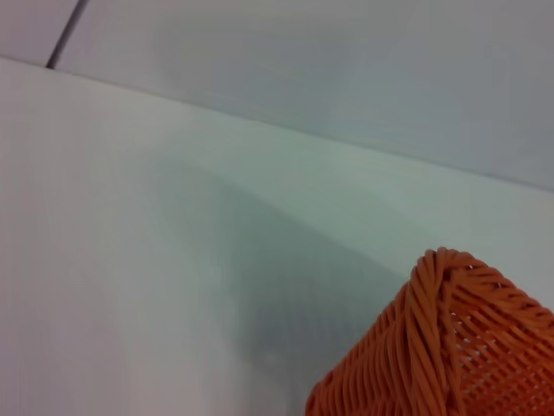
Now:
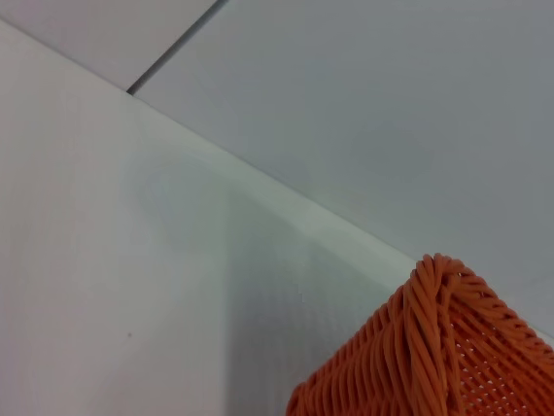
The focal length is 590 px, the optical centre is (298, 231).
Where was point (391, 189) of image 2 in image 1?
[357, 96]
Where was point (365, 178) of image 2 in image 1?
[327, 92]
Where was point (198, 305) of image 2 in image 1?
[171, 276]
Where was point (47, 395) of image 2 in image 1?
[31, 410]
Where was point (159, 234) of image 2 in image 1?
[116, 214]
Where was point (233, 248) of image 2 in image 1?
[199, 204]
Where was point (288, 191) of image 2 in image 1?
[250, 123]
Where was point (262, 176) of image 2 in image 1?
[219, 115]
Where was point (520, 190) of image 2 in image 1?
[495, 66]
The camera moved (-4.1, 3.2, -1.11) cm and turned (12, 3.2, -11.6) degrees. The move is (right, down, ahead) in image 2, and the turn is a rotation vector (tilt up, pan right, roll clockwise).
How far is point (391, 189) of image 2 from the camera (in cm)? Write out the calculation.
Same point in image 1: (357, 96)
Lens distortion: small
Without the rotation = (357, 96) rotated by (-12, -3.2, 11.6) degrees = (336, 232)
Disparity in x = 336 - 391 = -55 px
Pixels from centre = 336 - 298 = 38 px
Depth = (focal length * move right - pixels from centre * move ahead) / disparity = (590 * (-4.1) - 38 * (-1.11)) / (-55) = (-2419 - (-42.18)) / (-55) = -2376.82 / (-55) = 43.2 cm
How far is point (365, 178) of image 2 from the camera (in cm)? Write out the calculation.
Same point in image 1: (327, 92)
Lens distortion: small
Without the rotation = (327, 92) rotated by (-12, -3.2, 11.6) degrees = (308, 223)
Disparity in x = 308 - 365 = -57 px
Pixels from centre = 308 - 298 = 10 px
Depth = (focal length * move right - pixels from centre * move ahead) / disparity = (590 * (-4.1) - 10 * (-1.11)) / (-57) = (-2419 - (-11.1)) / (-57) = -2407.9 / (-57) = 42.2 cm
